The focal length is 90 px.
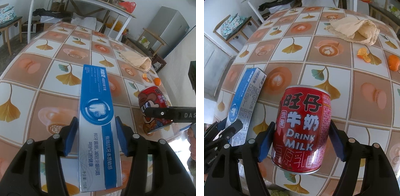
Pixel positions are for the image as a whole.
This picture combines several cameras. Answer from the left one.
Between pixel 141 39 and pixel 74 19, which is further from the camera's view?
pixel 141 39

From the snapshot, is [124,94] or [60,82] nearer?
[60,82]

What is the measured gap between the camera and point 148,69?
0.33 meters

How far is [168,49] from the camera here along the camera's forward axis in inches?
55.61

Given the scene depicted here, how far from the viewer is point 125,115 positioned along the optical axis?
7.34 inches

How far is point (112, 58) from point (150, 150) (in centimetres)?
31.3

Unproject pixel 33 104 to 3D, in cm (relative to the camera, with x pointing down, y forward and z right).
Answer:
(1.0, 12.2, -10.4)

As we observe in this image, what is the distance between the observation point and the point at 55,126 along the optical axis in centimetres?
12.2

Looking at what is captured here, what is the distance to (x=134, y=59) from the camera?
33.8cm

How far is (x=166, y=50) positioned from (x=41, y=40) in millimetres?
2309

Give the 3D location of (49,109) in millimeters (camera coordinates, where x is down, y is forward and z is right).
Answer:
(19, 131, -77)

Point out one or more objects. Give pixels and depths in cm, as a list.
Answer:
- desk (35, 75): 15.0 cm
- blue toothpaste box (97, 120): 10.7 cm

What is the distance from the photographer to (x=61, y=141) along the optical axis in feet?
0.23

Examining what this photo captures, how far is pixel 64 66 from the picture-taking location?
19.7 cm

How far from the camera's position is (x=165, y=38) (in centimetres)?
121.7

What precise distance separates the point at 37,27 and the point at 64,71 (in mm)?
1685

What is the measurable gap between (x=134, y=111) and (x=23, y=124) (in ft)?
0.72

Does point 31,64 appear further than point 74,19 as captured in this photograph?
No
